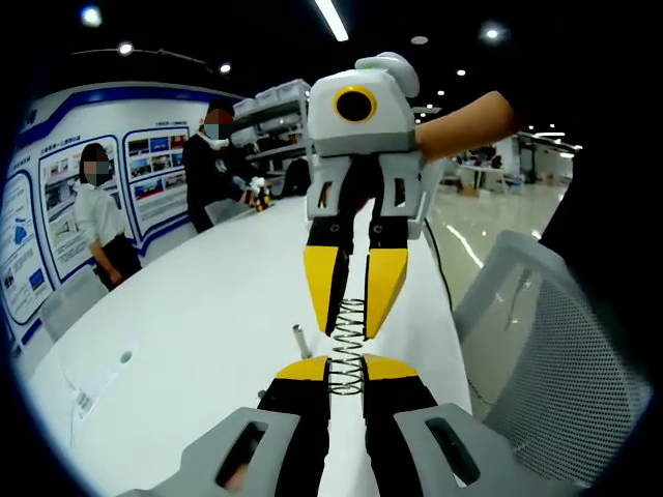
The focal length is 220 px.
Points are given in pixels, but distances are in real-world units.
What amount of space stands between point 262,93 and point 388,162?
2686 mm

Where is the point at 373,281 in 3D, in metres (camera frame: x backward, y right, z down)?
(-0.108, 0.017, 0.014)

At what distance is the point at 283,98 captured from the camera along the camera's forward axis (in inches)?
74.89

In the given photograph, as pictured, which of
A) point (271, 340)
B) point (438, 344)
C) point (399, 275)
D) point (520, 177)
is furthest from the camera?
point (520, 177)

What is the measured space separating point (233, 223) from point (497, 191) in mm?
5572

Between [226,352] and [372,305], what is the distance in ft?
1.020

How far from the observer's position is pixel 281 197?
6.889 feet

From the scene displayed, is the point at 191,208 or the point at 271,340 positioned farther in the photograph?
the point at 191,208

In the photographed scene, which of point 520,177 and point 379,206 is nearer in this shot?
point 379,206

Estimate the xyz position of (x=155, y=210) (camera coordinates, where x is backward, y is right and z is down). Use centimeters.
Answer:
(-166.1, -189.8, -44.9)

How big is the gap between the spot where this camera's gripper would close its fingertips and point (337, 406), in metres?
0.152

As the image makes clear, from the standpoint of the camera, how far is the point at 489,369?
211 millimetres

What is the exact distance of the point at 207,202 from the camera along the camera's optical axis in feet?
4.069

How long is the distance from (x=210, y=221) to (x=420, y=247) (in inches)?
51.27

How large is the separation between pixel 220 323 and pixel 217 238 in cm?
70.6

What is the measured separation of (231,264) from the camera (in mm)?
628

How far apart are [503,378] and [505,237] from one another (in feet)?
0.638

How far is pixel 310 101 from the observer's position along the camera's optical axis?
12.5 cm

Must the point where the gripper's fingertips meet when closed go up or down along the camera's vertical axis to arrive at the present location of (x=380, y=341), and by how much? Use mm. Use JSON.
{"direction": "down", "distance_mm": 69}

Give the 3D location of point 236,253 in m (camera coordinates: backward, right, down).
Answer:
(-0.712, -0.357, -0.003)

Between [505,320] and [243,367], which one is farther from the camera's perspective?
[243,367]

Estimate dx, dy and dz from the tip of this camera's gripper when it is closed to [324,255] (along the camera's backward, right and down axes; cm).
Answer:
(-0.5, -1.1, -5.8)

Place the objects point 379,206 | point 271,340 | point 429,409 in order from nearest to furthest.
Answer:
point 429,409, point 379,206, point 271,340

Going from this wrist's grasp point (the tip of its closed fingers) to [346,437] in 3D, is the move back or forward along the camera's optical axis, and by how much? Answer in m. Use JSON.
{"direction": "forward", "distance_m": 0.056}

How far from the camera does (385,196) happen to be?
13.2 cm

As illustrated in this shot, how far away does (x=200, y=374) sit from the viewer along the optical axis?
25.3 cm

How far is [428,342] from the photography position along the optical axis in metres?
0.281
